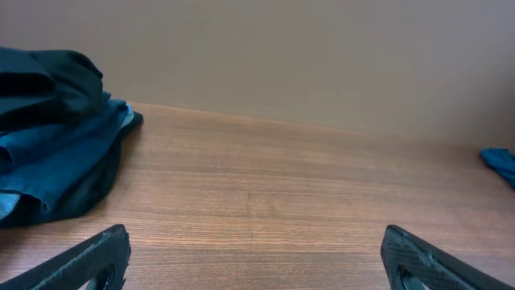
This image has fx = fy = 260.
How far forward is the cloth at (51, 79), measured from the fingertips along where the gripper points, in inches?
Around 7.7 inches

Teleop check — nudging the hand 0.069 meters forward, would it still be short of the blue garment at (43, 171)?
Yes

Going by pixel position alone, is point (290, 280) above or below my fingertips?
Below

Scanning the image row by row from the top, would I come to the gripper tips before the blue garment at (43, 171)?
No

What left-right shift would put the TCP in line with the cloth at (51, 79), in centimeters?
Left 21.2 centimeters

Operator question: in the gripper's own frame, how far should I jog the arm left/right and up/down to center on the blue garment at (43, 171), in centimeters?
Left 21.9 centimeters; down 6.8 centimeters

